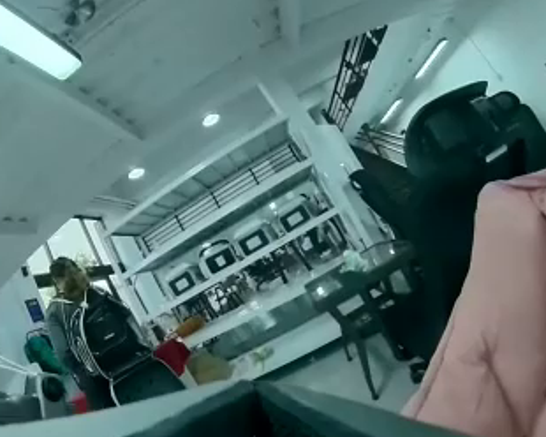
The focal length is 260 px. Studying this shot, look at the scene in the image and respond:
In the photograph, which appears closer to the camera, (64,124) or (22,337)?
(64,124)

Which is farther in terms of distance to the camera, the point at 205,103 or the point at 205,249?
the point at 205,103

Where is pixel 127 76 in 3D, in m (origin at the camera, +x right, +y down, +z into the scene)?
(-1.290, -1.326, 2.115)

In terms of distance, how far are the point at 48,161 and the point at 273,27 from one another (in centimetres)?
274.4

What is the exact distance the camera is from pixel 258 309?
210.4 cm

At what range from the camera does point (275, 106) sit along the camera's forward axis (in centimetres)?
267.4

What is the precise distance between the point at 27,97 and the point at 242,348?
3.041 meters

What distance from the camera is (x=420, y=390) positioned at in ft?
1.221

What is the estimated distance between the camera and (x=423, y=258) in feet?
2.035

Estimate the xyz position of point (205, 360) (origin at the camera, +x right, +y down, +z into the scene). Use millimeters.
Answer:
(-597, 1251, 2093)

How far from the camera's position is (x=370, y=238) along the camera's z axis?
2.080 meters

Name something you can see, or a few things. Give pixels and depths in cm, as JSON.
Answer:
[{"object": "backpack", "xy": [88, 321], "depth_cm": 106.0}]

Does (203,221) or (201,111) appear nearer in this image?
(203,221)

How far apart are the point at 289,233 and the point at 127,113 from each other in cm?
211.3

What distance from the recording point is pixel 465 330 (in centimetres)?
37.1

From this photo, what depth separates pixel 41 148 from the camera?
2070 mm

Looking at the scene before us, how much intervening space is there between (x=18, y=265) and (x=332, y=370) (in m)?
4.606

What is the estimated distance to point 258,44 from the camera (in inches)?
106.01
